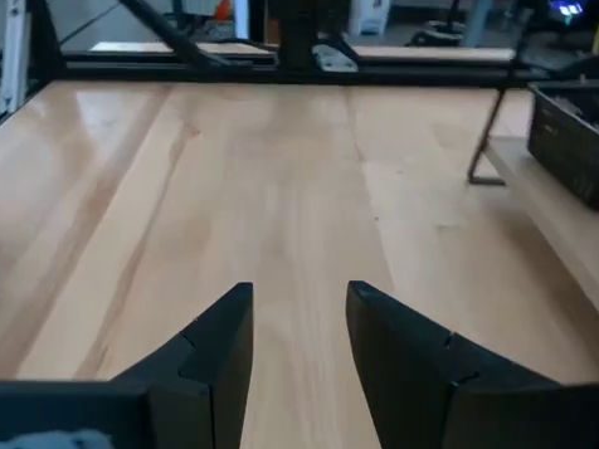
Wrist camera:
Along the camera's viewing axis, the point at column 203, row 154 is 41 centimetres out.
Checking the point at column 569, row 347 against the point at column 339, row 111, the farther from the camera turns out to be the point at column 339, row 111.
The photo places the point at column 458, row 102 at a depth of 54 centimetres.
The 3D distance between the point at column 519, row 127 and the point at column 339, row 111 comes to 21 centimetres.
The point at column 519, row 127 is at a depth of 50 centimetres.
